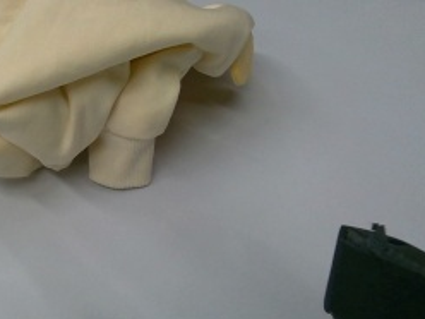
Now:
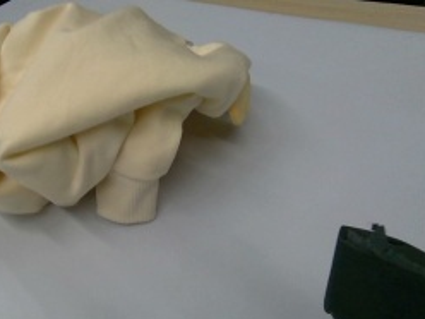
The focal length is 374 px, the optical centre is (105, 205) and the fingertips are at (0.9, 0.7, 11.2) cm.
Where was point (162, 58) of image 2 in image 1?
[160, 5]
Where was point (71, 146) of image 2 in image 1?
[61, 100]
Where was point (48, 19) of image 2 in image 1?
out of view
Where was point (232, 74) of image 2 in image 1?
[234, 26]
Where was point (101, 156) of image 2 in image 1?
[94, 113]
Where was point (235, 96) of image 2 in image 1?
[237, 53]
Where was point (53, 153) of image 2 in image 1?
[42, 106]
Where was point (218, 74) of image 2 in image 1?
[219, 25]
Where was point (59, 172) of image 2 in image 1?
[48, 128]
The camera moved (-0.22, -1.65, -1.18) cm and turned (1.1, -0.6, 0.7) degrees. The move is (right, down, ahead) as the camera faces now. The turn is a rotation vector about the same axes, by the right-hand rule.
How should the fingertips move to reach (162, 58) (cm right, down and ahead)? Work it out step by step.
Same point in image 1: (160, 5)
Lens distortion: small
Corrected for the turn = (160, 5) rotated by (-1.1, 0.6, -0.7) degrees = (161, 13)
Parallax in y = 13 - 58 = -45 px
Pixels from centre = 13 - 205 = -192 px
Depth = (focal length · move down - pixels from centre · move ahead) / parallax = (374 · (-1.65) - (-192) · (-1.18)) / (-45) = (-617.1 - 226.56) / (-45) = -843.66 / (-45) = 18.7 cm
Right of the camera = (x - centre x) · depth / focal length = (162 - 105) · 18.7 / 374 = 2.8 cm
Down from the camera = (y - centre y) · depth / focal length = (58 - 205) · 18.7 / 374 = -7.4 cm
From the fingertips = (right, down, depth) - fingertips = (2.8, -7.4, 18.7) - (0.9, 0.7, 11.2) = (1.9, -8.1, 7.5) cm
Between the fingers? no
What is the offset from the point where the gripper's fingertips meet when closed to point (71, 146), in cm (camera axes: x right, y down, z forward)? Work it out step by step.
Same point in image 1: (61, 100)
Lens distortion: small
Corrected for the turn = (61, 100) rotated by (-1.1, 0.6, -0.7) degrees = (64, 108)
Parallax in y = 108 - 146 = -38 px
Pixels from centre = 108 - 205 = -97 px
Depth = (focal length · move down - pixels from centre · move ahead) / parallax = (374 · (-1.65) - (-97) · (-1.18)) / (-38) = (-617.1 - 114.46) / (-38) = -731.56 / (-38) = 19.3 cm
Right of the camera = (x - centre x) · depth / focal length = (71 - 105) · 19.3 / 374 = -1.8 cm
Down from the camera = (y - centre y) · depth / focal length = (146 - 205) · 19.3 / 374 = -3.0 cm
From the fingertips = (right, down, depth) - fingertips = (-1.8, -3.0, 19.3) - (0.9, 0.7, 11.2) = (-2.7, -3.7, 8.1) cm
Between the fingers? no
